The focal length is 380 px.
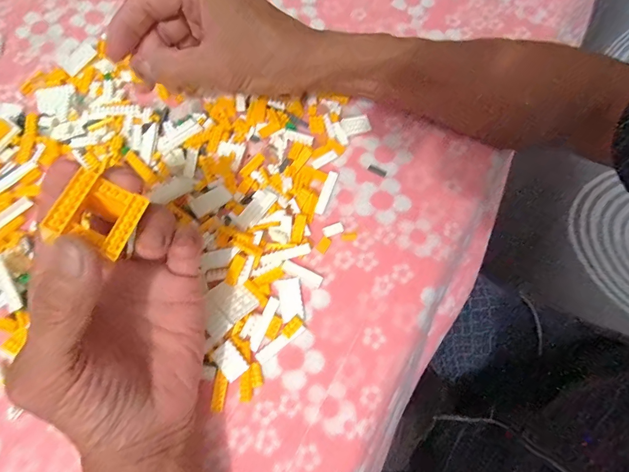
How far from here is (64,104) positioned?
33.1cm

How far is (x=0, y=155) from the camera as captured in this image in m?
0.312

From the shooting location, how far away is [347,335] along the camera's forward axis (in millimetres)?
278

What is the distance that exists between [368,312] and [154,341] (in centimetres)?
14.9

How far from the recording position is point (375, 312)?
28.5 cm

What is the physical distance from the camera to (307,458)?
249mm

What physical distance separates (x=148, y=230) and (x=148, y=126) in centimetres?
18.3

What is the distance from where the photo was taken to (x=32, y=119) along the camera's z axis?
321 millimetres

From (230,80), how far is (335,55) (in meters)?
0.076

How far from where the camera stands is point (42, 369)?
0.518 ft

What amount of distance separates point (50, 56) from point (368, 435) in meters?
0.430

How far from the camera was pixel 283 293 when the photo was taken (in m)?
0.282

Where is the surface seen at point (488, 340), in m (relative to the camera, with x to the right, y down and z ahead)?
(0.205, 0.122, 0.444)

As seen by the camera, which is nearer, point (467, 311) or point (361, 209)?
point (361, 209)

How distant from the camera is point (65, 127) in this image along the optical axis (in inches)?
12.76

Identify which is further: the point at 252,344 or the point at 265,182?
the point at 265,182

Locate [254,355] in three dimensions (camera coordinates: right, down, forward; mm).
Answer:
(-42, 85, 269)

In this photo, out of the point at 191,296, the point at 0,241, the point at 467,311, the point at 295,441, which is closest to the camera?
the point at 191,296

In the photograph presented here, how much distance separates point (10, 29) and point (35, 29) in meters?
0.022

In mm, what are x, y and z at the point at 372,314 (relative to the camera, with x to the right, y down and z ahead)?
(44, 59, 284)

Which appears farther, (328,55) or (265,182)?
(265,182)

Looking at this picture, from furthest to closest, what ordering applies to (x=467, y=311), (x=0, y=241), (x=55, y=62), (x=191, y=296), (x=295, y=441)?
(x=467, y=311) → (x=55, y=62) → (x=0, y=241) → (x=295, y=441) → (x=191, y=296)

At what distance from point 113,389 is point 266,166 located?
0.645ft
